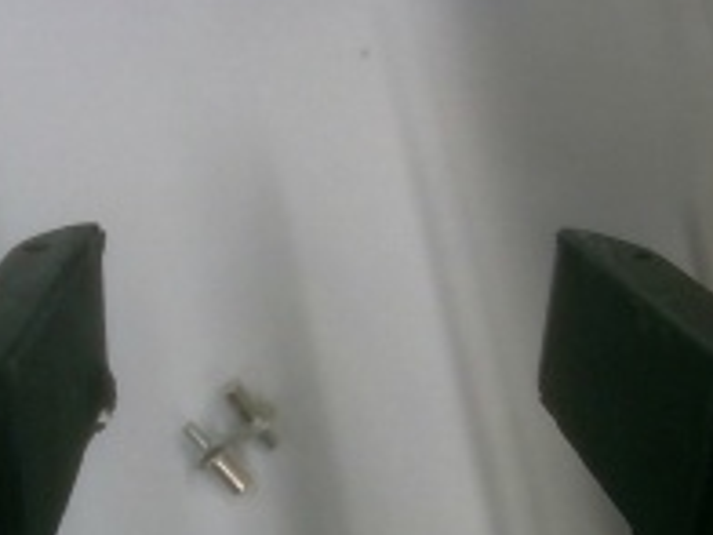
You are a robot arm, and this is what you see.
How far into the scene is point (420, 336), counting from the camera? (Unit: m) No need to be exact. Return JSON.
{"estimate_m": 0.17}
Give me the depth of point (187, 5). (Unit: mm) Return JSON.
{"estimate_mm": 174}
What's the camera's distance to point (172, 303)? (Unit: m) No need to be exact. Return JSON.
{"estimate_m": 0.16}
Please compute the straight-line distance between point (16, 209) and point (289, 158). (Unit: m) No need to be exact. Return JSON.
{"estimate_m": 0.06}
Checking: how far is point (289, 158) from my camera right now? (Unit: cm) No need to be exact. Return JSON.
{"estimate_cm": 17}
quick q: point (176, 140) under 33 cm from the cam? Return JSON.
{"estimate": true}
